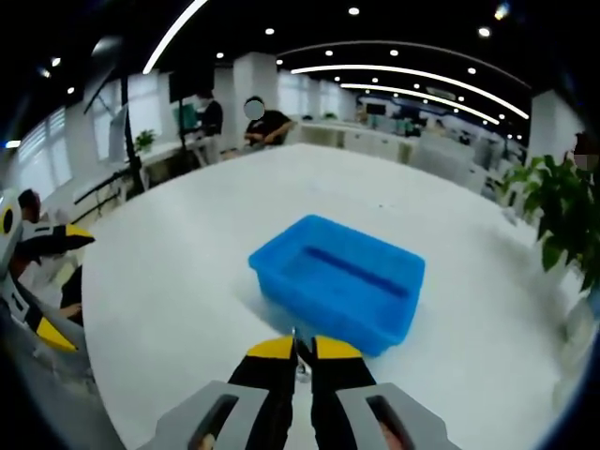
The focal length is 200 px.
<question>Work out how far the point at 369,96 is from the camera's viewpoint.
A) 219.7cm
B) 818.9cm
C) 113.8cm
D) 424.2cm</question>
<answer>D</answer>
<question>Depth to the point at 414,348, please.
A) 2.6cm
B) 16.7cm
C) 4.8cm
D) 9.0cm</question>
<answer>B</answer>
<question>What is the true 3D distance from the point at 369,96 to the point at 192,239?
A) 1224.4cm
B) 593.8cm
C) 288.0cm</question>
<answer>B</answer>
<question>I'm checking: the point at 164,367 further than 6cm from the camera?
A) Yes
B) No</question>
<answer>A</answer>
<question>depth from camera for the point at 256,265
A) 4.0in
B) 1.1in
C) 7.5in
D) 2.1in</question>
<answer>C</answer>
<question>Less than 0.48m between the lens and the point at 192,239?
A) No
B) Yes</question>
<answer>B</answer>
